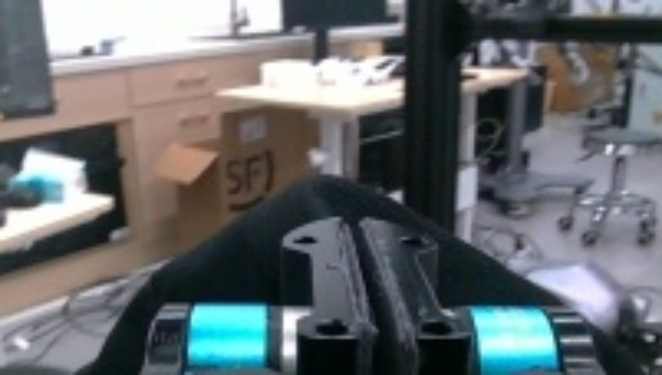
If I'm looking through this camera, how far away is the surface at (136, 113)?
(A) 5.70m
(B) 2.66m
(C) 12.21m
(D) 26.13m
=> B
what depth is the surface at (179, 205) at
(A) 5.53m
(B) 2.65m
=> B
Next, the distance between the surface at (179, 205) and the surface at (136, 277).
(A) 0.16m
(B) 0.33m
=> B
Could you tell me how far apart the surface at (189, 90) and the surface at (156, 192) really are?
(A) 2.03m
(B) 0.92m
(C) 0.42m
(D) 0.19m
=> C
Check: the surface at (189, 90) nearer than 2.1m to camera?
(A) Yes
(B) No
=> B
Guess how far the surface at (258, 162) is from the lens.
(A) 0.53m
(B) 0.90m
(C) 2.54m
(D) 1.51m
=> C
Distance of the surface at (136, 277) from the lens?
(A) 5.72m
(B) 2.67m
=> B
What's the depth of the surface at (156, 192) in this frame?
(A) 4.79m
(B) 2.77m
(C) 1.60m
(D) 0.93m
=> B
